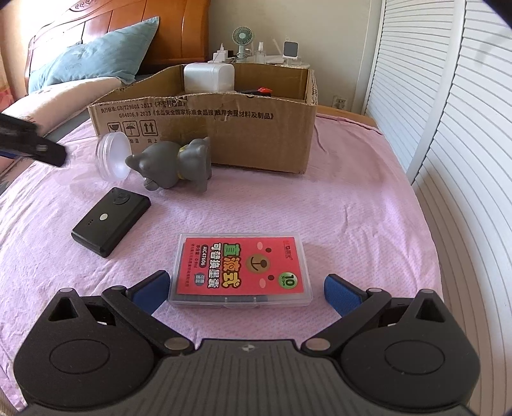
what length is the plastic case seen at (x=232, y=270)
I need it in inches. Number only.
3.4

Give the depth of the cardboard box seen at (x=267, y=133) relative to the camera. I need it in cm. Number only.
20.3

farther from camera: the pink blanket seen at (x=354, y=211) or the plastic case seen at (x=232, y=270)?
pink blanket

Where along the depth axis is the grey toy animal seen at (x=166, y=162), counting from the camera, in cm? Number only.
19.0

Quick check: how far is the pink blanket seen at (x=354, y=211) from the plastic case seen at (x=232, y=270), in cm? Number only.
12.6

